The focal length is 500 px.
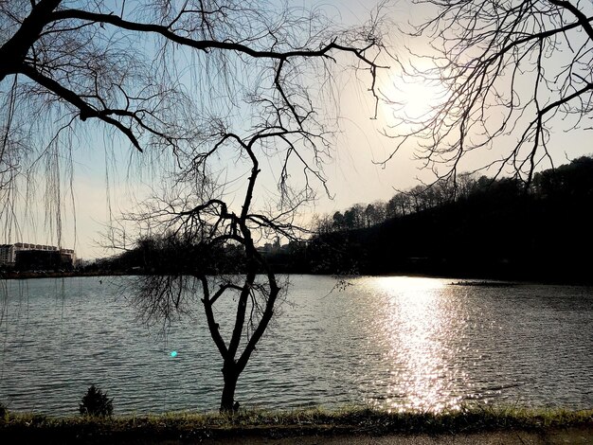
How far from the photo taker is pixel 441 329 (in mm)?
42719

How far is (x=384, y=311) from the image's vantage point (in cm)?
5766

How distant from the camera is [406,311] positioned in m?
57.0

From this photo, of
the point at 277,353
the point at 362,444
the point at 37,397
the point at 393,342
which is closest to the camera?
the point at 362,444

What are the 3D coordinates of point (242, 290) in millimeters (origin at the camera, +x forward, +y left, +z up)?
(13062, 1398, -1769)

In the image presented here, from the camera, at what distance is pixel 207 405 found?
1838 centimetres

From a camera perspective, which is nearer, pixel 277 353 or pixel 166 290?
pixel 166 290

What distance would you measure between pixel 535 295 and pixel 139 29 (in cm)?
7100

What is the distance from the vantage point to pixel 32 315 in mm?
50344

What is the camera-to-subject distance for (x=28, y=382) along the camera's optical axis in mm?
22891

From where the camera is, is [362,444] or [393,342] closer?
[362,444]

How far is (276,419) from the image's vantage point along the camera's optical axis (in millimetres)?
6117

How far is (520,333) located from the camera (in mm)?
37406

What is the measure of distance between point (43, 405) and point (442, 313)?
42.5 meters

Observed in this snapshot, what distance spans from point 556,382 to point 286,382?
12.2 m

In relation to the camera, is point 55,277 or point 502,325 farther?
point 502,325

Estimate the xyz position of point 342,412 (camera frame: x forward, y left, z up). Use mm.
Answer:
(6746, -620, -2562)

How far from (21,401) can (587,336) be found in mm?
34663

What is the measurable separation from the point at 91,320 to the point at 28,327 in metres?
6.05

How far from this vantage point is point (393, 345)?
34.6 m

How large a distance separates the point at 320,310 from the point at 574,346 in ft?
101

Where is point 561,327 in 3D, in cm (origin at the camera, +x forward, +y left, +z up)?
(3928, -2080, -822)

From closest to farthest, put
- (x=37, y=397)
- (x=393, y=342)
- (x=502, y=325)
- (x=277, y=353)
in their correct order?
(x=37, y=397) < (x=277, y=353) < (x=393, y=342) < (x=502, y=325)
